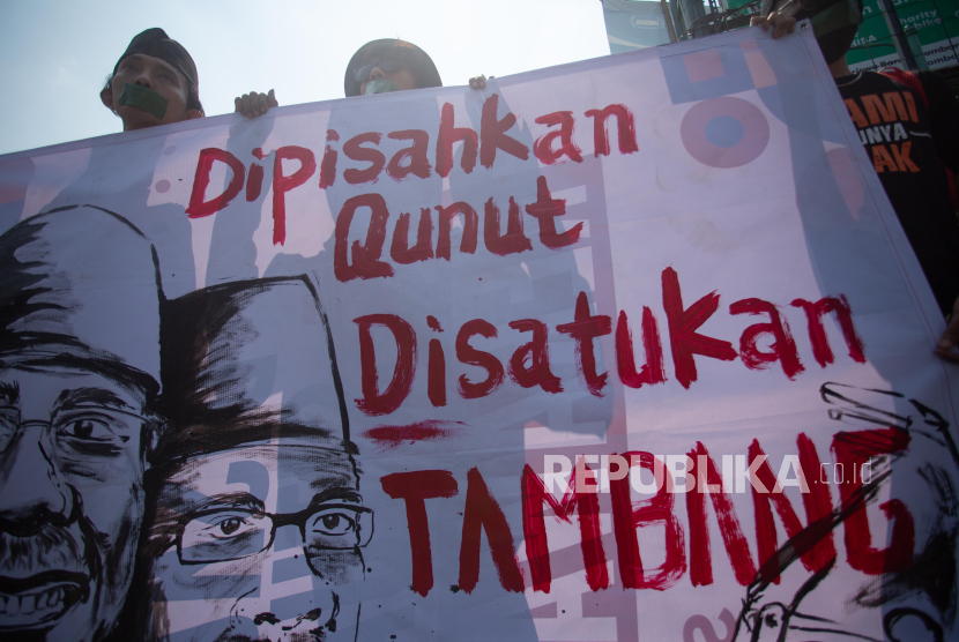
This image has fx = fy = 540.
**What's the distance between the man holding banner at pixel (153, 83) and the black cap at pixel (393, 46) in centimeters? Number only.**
49.5

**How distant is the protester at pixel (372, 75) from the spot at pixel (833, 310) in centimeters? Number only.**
96.0

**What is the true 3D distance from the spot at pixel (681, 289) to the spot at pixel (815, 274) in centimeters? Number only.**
18.3

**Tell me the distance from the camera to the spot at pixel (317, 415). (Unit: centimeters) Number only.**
75.9

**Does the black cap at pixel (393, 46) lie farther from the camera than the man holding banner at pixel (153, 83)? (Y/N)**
Y

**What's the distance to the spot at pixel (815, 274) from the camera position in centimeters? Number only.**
75.1

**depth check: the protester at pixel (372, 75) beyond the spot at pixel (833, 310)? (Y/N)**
Y

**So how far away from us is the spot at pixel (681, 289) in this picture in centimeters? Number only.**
76.2

